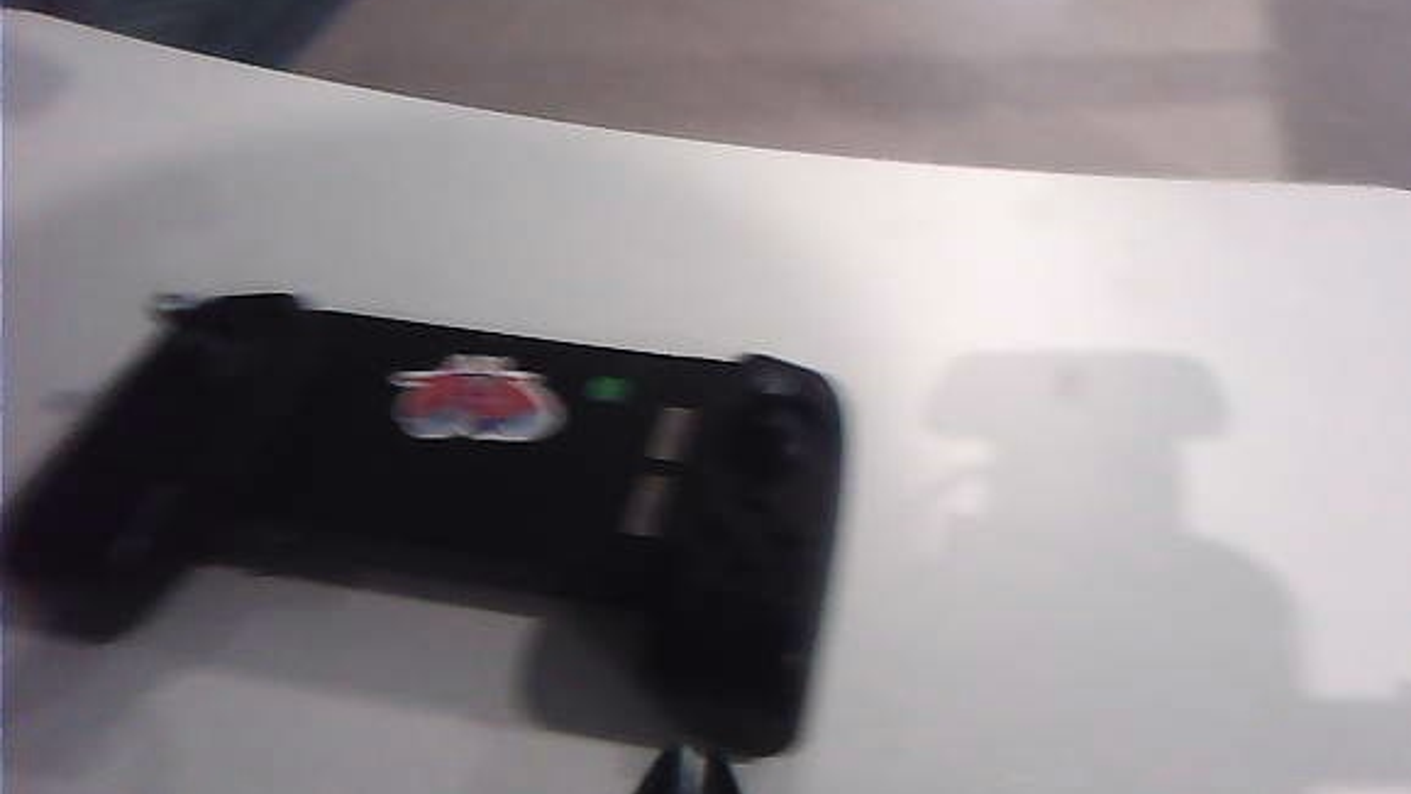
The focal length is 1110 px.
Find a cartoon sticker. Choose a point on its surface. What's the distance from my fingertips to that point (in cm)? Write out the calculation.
Where the fingertips would meet: at (691, 766), depth ≈ 9.6 cm
Cartoon sticker: at (474, 397), depth ≈ 33.3 cm
Ahead = object depth - fingertip depth = 33.3 - 9.6 = 23.7 cm
Right of the fingertips ≈ -8.7 cm
Down from the fingertips ≈ -1.8 cm
Total distance = √(ahead² + right² + down²) = √(23.7² + (-8.7)² + (-1.8)²) = 25.3 cm
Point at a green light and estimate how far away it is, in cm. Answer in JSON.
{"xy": [604, 387], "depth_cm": 33.5}
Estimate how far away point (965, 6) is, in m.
1.915
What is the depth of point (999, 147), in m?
1.627
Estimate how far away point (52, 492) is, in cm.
29.6
